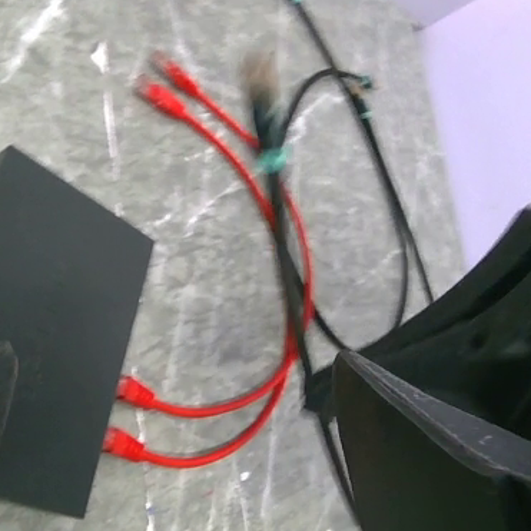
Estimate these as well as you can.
Vertical direction in the photo, the red plug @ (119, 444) to the small red connector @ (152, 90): up.
With the camera unmoved, the horizontal direction the red plug must move in to be centred is right.
Relative to the small red connector, the gripper is on the right.
